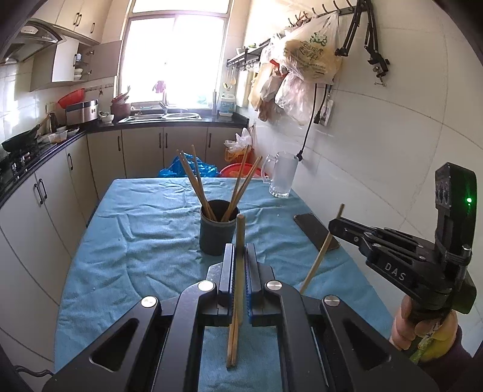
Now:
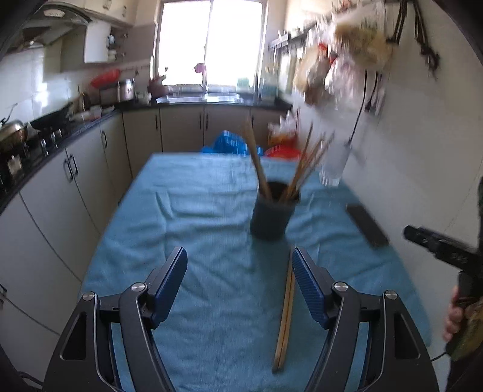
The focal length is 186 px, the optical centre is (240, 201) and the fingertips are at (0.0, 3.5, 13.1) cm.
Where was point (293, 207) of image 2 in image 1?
[235, 223]
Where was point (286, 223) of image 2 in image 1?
[231, 238]
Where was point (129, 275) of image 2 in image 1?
[99, 292]
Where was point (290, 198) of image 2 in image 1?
[231, 216]
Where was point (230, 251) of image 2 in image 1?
[182, 266]
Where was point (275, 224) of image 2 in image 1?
[220, 239]
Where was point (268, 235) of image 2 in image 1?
[214, 250]
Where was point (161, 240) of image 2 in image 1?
[123, 259]
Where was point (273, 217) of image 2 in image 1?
[218, 233]
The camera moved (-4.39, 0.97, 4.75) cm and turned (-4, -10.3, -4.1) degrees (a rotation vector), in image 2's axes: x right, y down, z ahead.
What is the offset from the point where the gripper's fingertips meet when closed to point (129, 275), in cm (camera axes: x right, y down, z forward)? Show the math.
Same point in image 1: (99, 292)
Lens distortion: too large to triangulate
Depth by eye ≈ 25.5 cm
Right of the camera ≈ -18.7 cm
Down from the camera ≈ 12.6 cm
From the fingertips = (right, down, depth) − fingertips = (-18.7, 12.6, 25.5) − (0.0, 3.5, 13.1) = (-18.7, 9.1, 12.4) cm
If I closed now, would that point be between the fingertips? no
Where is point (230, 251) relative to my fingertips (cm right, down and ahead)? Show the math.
Same point in image 1: (182, 266)
Lens distortion: too large to triangulate
Depth by eye ≈ 33.3 cm
Right of the camera ≈ -1.8 cm
Down from the camera ≈ 9.3 cm
From the fingertips = (right, down, depth) − fingertips = (-1.8, 9.3, 33.3) − (0.0, 3.5, 13.1) = (-1.8, 5.8, 20.2) cm
If I closed now, would that point be between the fingertips? no
